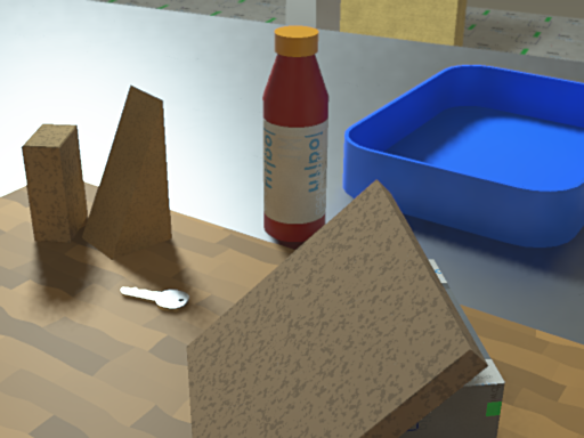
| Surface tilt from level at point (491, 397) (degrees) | 90 |
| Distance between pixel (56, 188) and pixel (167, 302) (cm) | 12.6 |
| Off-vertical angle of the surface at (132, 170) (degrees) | 25 |
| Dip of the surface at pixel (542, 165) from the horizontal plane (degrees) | 0 |
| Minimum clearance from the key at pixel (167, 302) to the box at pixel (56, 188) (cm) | 8.1 |
